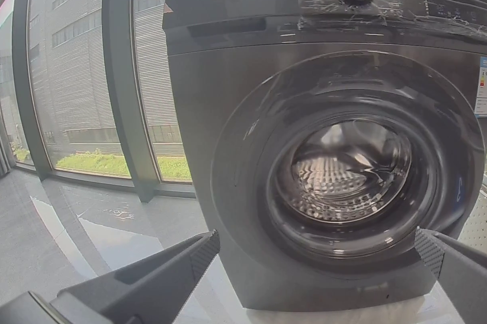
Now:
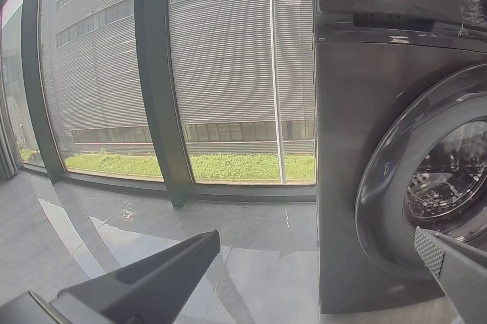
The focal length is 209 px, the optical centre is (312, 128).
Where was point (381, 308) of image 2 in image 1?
[302, 312]
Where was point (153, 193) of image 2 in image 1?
[131, 190]
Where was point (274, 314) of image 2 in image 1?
[204, 303]
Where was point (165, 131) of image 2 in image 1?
[130, 131]
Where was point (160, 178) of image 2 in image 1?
[133, 175]
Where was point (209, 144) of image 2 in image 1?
[174, 145]
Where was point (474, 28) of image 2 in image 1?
[320, 17]
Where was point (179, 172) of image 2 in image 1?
[145, 170]
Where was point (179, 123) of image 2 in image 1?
[145, 124]
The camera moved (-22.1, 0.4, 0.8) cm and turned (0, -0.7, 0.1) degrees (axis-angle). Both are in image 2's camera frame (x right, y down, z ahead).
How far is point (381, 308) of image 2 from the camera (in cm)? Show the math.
Match in image 1: (302, 312)
Lens distortion: too large to triangulate
Depth ≈ 47.3 cm
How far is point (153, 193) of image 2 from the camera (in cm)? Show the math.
Match in image 1: (131, 190)
Lens distortion: too large to triangulate
Depth ≈ 102.1 cm
